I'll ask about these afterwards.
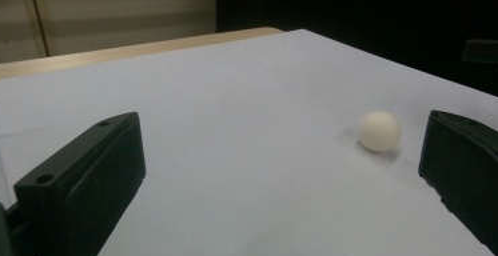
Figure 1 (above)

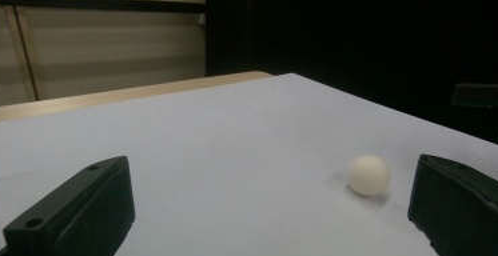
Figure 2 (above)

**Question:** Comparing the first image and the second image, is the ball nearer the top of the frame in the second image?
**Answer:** No.

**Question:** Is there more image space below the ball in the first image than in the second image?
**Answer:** Yes.

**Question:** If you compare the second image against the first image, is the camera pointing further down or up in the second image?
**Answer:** Up.

